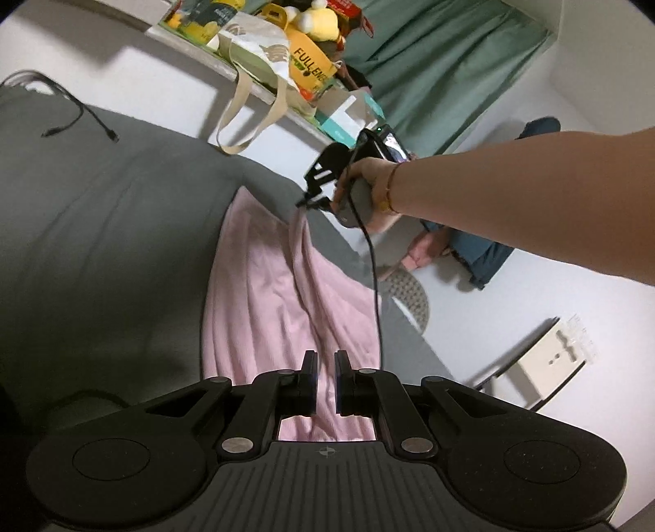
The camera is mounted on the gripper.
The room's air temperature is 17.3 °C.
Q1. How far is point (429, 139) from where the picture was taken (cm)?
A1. 125 cm

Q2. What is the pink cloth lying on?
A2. A grey bed-like surface

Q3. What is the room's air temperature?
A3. The room's air temperature is 17.3 °C.

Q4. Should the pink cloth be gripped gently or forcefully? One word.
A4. Gently

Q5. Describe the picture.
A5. A black gripper points toward a pink cloth on a grey bed-like surface, while a person's arm reaches in holding a device with a cable, near a shelf of colourful items and a green curtain.

